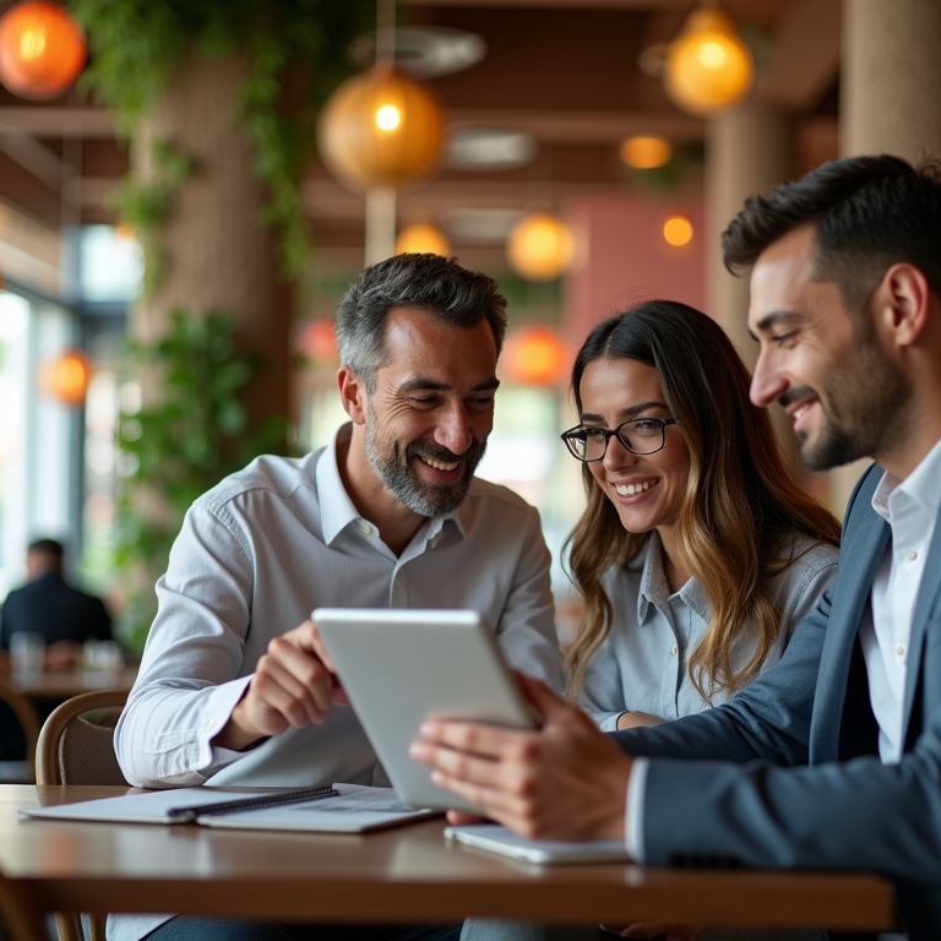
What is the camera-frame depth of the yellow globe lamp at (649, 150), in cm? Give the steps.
Edges: (619, 152), (673, 152)
True span across the line of sight ~ 37.4 cm
Apparent span = 673 - 619 = 54 px
Focal length ~ 1390 px
Depth = focal length * true span / apparent span = 1390 * 37.4 / 54 = 962.7 cm
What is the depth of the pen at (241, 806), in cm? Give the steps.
Edges: (168, 817), (339, 792)
True span across the line of sight ~ 19.0 cm
Apparent span = sqrt((339 - 168)**2 + (817 - 792)**2) = 173 px
Depth = focal length * true span / apparent span = 1390 * 19.0 / 173 = 152.7 cm
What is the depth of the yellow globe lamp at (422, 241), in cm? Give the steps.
Edges: (395, 243), (450, 246)
True span across the line of sight ~ 34.8 cm
Apparent span = sqrt((450 - 395)**2 + (246 - 243)**2) = 55 px
Depth = focal length * true span / apparent span = 1390 * 34.8 / 55 = 879.5 cm
